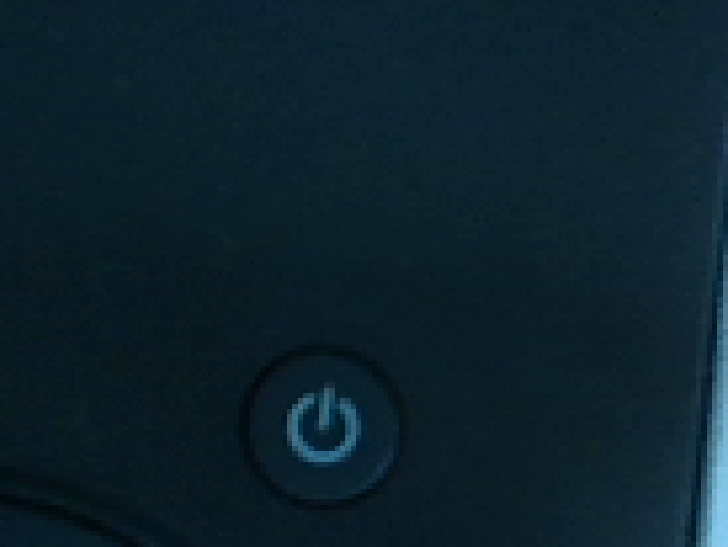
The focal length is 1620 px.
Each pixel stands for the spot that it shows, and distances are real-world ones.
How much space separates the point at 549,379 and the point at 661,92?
26 millimetres

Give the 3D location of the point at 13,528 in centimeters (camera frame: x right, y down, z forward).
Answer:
(-2.5, 1.8, 11.8)

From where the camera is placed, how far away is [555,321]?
0.13m

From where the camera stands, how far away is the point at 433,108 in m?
0.13

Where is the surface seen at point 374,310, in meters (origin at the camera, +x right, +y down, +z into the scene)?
(0.001, 0.003, 0.127)

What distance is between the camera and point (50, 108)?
0.13 metres

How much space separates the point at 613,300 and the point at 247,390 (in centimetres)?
3.1

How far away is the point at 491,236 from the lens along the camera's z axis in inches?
5.12

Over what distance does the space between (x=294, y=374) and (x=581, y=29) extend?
3.8cm

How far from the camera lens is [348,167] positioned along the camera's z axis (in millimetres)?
129

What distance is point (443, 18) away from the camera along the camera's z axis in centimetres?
13.4

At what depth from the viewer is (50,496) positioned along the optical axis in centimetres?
11.8

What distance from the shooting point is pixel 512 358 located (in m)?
0.13

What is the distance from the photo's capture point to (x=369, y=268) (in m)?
0.13

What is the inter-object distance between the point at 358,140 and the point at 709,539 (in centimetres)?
4.2

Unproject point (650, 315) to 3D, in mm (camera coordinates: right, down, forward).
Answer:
(23, 3, 131)

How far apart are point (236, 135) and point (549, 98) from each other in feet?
0.09
